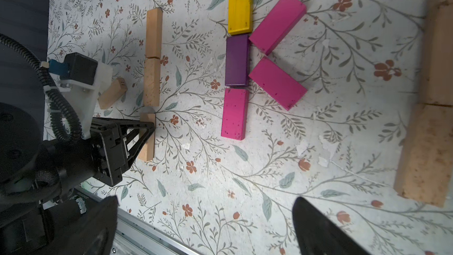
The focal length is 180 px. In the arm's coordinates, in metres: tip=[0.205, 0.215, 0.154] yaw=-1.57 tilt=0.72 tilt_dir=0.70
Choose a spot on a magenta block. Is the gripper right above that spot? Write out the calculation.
Magenta block: at (288, 11)
Where the gripper would land: (263, 156)
Offset right in the image ~ 0.033 m
Offset up in the image ~ 0.157 m
Image right, in the arm's axes = (cos(yaw), sin(yaw)) = (cos(-1.57), sin(-1.57)) = (0.001, -1.000)
Image up, in the arm's axes = (-sin(yaw), cos(yaw)) = (1.000, 0.001)
Move = offset right * image right + offset up * image up = 0.033 * (0.001, -1.000) + 0.157 * (1.000, 0.001) = (0.157, -0.033) m
Goal = tip + move = (0.205, 0.215) + (0.157, -0.033) = (0.362, 0.182) m
Length of the move = sqrt(0.157**2 + (-0.033)**2) = 0.160 m
Lined up (within 0.02 m)? 0.160 >= 0.02, so no
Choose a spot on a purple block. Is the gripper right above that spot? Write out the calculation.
Purple block: at (237, 42)
Where the gripper would land: (263, 156)
Offset right in the image ~ -0.027 m
Offset up in the image ~ 0.134 m
Image right, in the arm's axes = (cos(yaw), sin(yaw)) = (cos(-1.57), sin(-1.57)) = (0.001, -1.000)
Image up, in the arm's axes = (-sin(yaw), cos(yaw)) = (1.000, 0.001)
Move = offset right * image right + offset up * image up = -0.027 * (0.001, -1.000) + 0.134 * (1.000, 0.001) = (0.134, 0.027) m
Goal = tip + move = (0.205, 0.215) + (0.134, 0.027) = (0.339, 0.242) m
Length of the move = sqrt(0.134**2 + 0.027**2) = 0.137 m
Lined up (within 0.02 m)? 0.137 >= 0.02, so no
